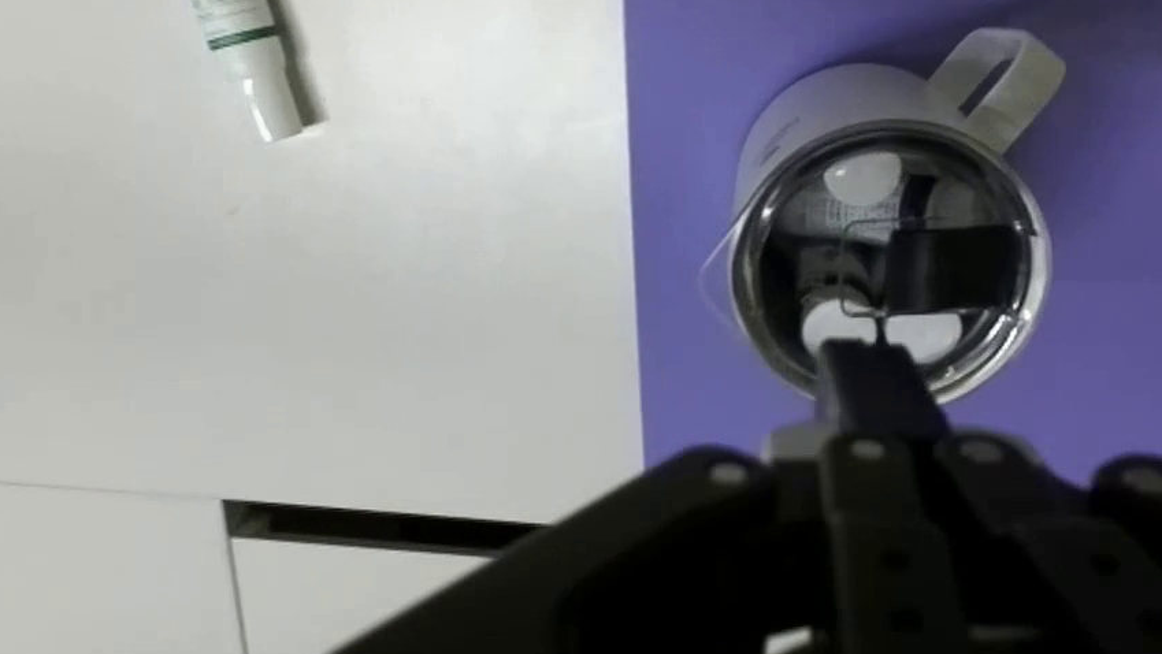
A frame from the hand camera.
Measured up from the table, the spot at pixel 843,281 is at 89mm.
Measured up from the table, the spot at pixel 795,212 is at 90mm.
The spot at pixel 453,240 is 0mm above the table.
